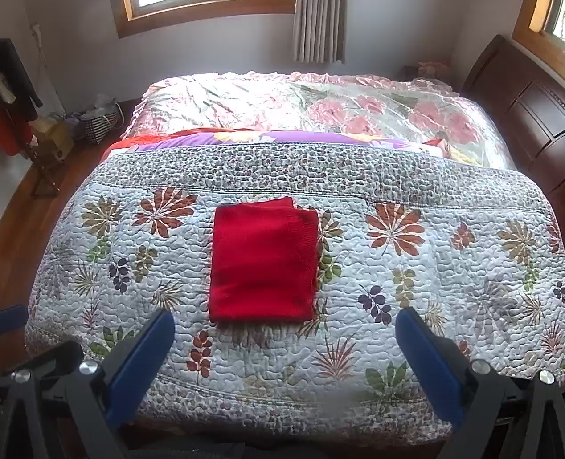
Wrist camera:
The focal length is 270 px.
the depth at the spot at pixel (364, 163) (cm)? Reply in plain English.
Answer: About 67.9 centimetres.
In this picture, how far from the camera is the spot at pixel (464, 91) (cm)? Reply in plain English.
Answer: 148.1 centimetres, roughly.
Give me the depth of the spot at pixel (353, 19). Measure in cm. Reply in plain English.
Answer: The spot at pixel (353, 19) sits about 137.8 centimetres away.
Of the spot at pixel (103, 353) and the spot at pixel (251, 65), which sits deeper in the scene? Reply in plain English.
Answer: Probably the spot at pixel (251, 65).
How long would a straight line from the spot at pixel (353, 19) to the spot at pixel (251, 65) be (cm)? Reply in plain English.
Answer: About 81.4 centimetres apart.
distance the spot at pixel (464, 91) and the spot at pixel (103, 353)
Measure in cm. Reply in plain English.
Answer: Straight line: 239.5 centimetres.
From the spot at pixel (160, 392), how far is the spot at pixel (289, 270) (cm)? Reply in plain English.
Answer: The distance is about 39.3 centimetres.
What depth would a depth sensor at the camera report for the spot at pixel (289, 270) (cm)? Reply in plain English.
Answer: Roughly 56.5 centimetres.
